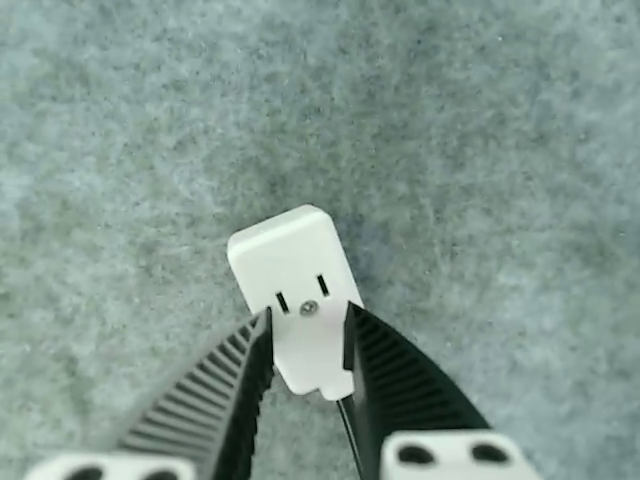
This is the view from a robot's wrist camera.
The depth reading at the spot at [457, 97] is 13.4cm.
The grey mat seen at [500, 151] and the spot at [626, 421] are 10.5cm apart.
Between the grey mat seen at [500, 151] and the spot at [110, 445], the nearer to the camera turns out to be the spot at [110, 445].
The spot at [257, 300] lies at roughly 11.9cm from the camera.
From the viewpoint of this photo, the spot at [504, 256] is 14.3cm away.
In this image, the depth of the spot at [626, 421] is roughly 15.6cm.
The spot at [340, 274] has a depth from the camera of 11.8cm.
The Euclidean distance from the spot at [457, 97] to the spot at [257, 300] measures 8.2cm.
